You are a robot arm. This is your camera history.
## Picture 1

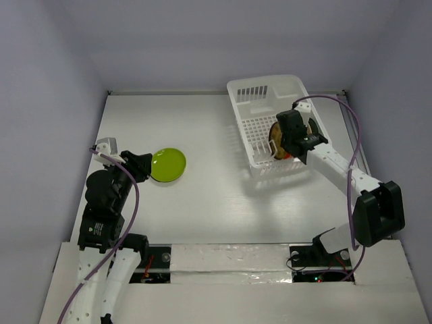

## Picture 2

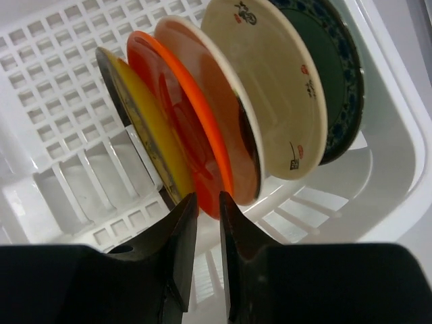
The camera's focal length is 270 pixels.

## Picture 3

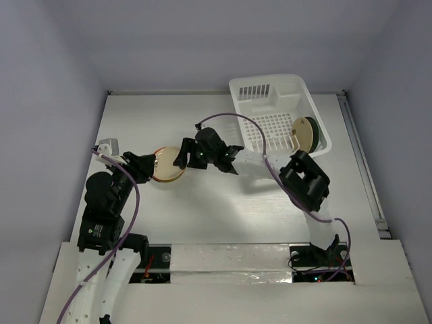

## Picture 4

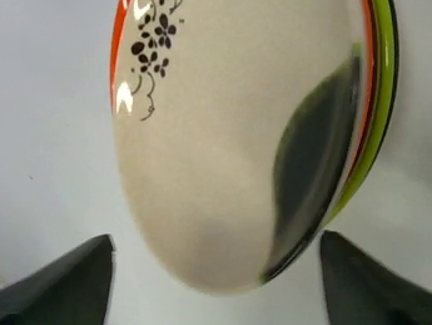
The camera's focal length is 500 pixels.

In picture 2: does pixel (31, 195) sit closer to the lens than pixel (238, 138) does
No
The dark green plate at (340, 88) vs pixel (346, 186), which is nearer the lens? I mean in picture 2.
The dark green plate at (340, 88) is in front.
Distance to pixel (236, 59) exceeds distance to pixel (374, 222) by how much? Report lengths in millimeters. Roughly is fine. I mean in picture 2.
Pixel (236, 59) is 63 mm farther back.
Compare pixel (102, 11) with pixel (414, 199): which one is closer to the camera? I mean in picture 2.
The closer one is pixel (414, 199).
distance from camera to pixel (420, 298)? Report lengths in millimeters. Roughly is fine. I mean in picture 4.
About 91 mm.
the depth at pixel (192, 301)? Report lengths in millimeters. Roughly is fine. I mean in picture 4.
Somewhere near 274 mm.
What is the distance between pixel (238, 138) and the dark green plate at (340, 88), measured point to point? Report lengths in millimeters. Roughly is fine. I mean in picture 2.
Close to 83 mm.
